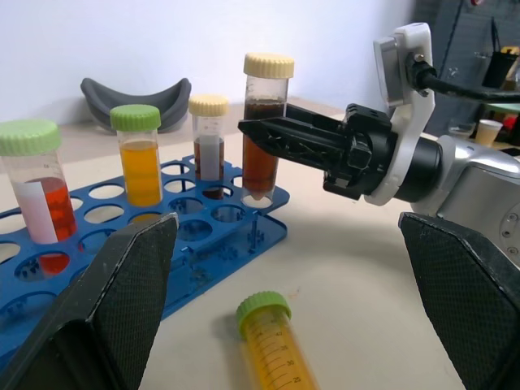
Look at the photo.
Input: If the picture were flipped upside down, would the green cap at (132, 117) be above the yellow tube at (279, 365)?
Output: No
Input: If this photo were mirrored left to right, would the green cap at (132, 117) end up on the right half?
Output: Yes
Input: Reading the photo row by row from the top, which of the yellow tube at (279, 365) or the green cap at (132, 117) would you reach first?
Output: The green cap
